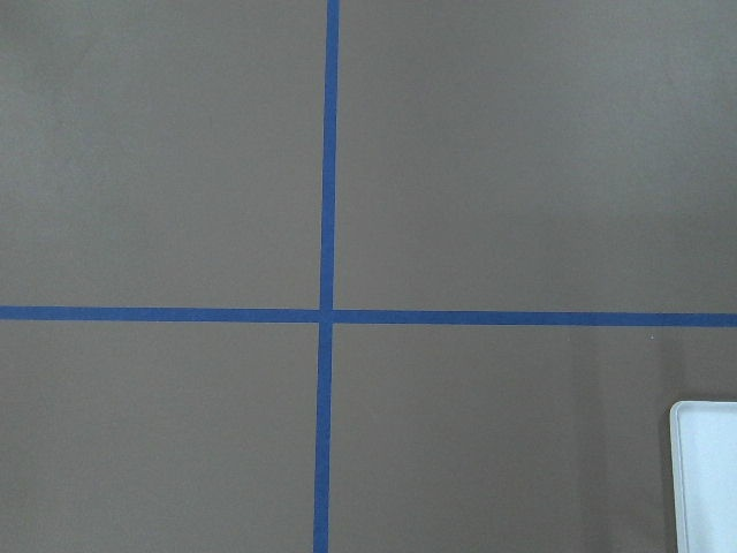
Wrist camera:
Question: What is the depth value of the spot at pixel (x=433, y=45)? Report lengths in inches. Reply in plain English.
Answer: The depth of the spot at pixel (x=433, y=45) is 17.3 in.

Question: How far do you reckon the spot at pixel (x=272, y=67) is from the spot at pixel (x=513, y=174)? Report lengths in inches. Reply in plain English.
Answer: The real-world distance between the spot at pixel (x=272, y=67) and the spot at pixel (x=513, y=174) is approximately 8.3 in.

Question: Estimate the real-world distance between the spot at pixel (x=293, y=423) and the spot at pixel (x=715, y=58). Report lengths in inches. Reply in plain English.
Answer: The direct distance between the spot at pixel (x=293, y=423) and the spot at pixel (x=715, y=58) works out to 17.9 in.

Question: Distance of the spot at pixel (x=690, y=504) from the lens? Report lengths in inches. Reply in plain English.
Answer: The distance from the camera to the spot at pixel (x=690, y=504) is 14.8 in.

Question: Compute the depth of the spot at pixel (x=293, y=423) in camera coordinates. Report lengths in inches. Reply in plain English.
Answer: Looking through the camera, the spot at pixel (x=293, y=423) is about 14.9 in away.

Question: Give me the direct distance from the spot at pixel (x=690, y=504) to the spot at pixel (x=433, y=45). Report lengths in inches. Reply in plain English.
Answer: As the crow flies, the spot at pixel (x=690, y=504) to the spot at pixel (x=433, y=45) is 15.6 in.

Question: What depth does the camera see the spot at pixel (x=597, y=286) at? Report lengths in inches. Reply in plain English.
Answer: The z-distance from the camera to the spot at pixel (x=597, y=286) is 16.0 in.

